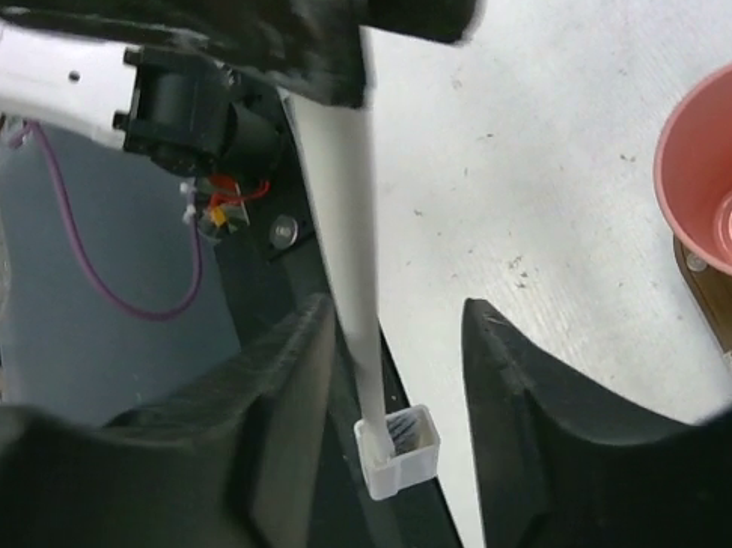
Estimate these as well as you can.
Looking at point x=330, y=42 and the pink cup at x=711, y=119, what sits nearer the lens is point x=330, y=42.
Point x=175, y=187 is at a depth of 0.619 metres.
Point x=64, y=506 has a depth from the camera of 0.041 metres.
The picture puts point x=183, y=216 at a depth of 0.606 metres.
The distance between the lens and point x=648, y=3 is 0.374 metres.
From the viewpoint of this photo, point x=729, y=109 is 0.232 metres away.
